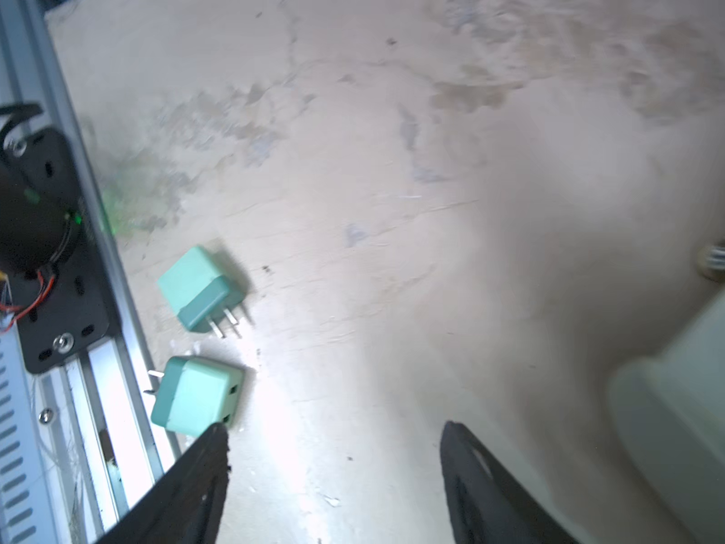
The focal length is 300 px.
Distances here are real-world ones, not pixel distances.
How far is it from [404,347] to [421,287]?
41 mm

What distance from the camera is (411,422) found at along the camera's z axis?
206 millimetres

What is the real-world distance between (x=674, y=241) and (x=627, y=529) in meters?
0.173

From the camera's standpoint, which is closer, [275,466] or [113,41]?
[275,466]

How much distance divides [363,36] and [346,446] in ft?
1.035

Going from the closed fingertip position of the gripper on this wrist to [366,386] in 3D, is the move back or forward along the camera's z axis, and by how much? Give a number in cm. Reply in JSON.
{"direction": "forward", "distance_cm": 11.6}

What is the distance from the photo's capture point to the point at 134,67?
0.918ft

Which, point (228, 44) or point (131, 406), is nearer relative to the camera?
point (131, 406)

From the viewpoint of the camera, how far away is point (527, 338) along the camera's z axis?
0.216 meters

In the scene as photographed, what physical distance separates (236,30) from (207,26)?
0.031 metres

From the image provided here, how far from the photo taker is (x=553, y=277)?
0.225 metres

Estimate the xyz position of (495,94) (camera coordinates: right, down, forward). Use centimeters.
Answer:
(10.7, -13.4, 25.8)

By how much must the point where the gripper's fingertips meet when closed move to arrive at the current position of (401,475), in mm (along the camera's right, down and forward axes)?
(32, 71, 103)

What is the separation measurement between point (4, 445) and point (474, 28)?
19.00 inches

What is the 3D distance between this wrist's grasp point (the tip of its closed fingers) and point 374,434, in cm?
12.1

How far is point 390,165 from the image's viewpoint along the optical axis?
0.247 m

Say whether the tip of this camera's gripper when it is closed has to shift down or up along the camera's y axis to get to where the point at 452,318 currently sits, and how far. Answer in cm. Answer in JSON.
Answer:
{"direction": "up", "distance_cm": 2.0}

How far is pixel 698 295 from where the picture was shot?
22.0 cm

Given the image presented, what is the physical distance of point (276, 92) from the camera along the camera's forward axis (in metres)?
0.267

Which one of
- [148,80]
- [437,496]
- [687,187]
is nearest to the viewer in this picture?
[437,496]

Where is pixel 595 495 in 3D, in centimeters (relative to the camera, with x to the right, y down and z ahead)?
(13.8, 12.4, 19.5)

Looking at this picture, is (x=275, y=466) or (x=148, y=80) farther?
(x=148, y=80)

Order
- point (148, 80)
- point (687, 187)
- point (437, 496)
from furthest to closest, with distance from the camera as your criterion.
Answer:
point (148, 80) > point (687, 187) > point (437, 496)

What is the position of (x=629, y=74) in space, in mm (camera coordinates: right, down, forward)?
(209, -145, 258)

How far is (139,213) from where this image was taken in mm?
245

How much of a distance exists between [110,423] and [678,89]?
486 millimetres

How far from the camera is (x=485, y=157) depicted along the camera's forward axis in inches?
9.69
